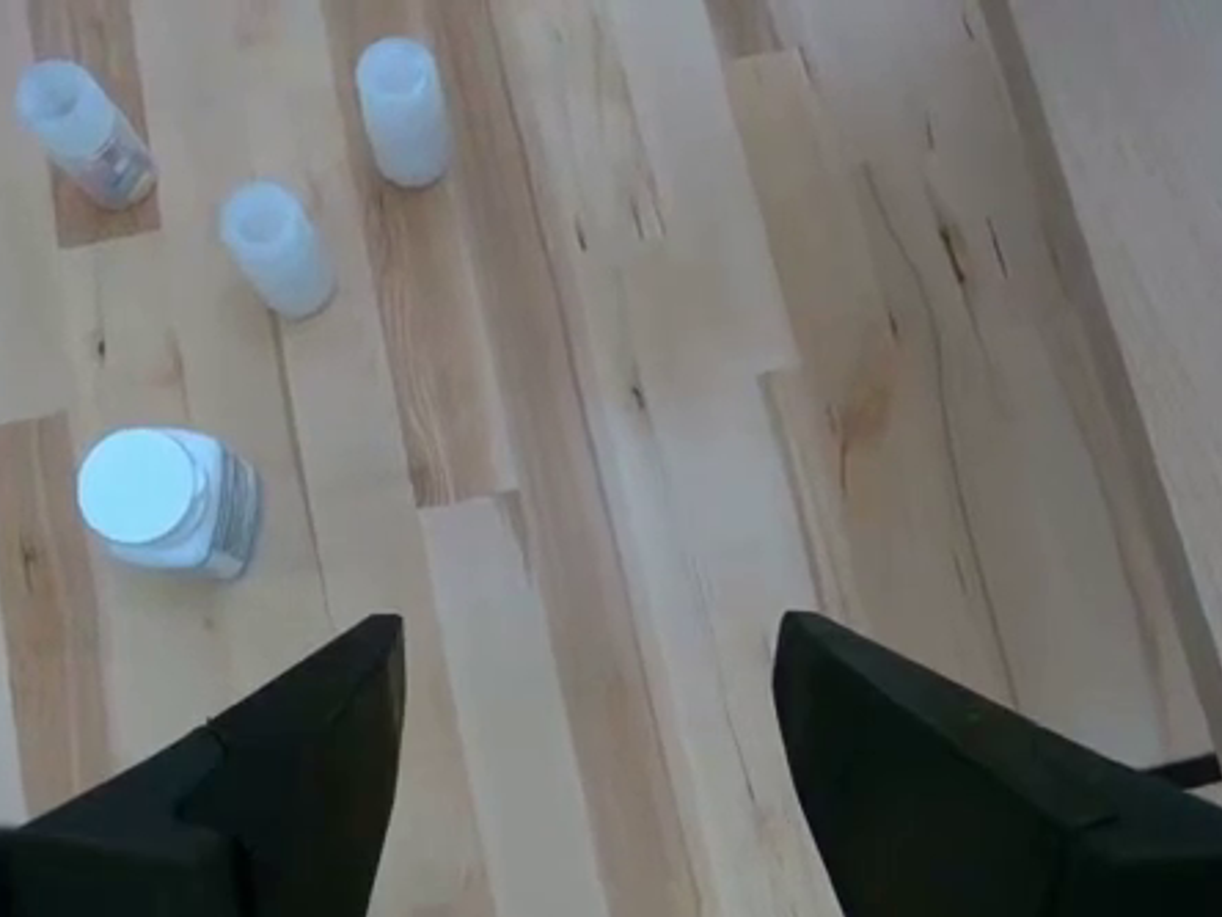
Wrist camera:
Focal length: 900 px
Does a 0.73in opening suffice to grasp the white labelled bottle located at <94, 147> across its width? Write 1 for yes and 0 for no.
0
